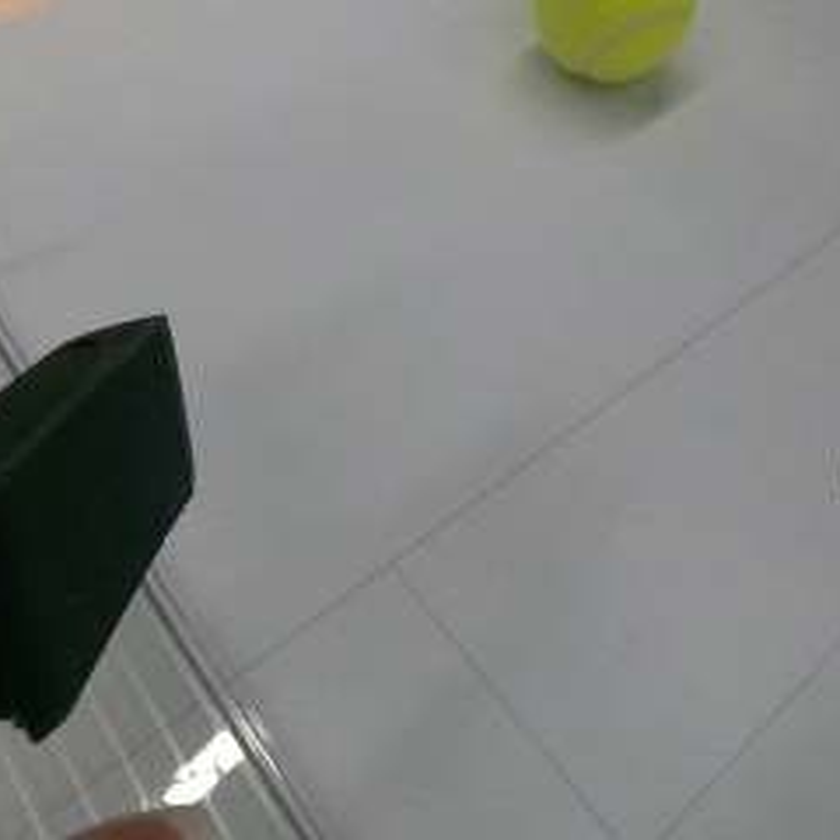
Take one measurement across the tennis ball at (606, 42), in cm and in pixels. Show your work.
Real size ≈ 5.1 cm
Edges: (544, 42), (677, 42)
Apparent size = 677 - 544 = 133 px
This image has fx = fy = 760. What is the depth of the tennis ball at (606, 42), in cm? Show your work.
Distance from the camera = focal length · real size / apparent size = 760 · 5.1 / 133 = 29.1 cm
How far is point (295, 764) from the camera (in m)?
0.18
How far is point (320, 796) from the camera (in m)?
0.17
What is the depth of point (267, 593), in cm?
19.8
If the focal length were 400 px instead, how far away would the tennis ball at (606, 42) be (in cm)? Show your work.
Distance from the camera = focal length · real size / apparent size = 400 · 5.1 / 133 = 15.3 cm
